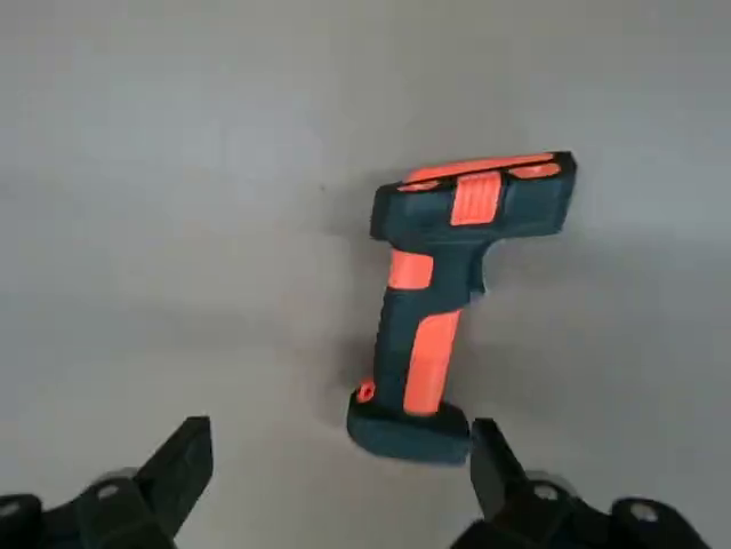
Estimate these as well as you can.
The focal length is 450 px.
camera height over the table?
10.7 inches

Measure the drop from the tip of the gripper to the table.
5.0 inches

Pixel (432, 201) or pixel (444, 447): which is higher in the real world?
Pixel (432, 201)

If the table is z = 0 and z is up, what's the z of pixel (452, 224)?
2.2 inches

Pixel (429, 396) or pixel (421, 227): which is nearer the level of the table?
Pixel (429, 396)

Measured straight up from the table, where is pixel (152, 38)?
0.0 inches

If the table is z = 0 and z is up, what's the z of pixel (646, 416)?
0.0 inches

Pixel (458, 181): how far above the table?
2.1 inches

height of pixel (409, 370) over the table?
1.4 inches

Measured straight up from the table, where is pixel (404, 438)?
1.4 inches

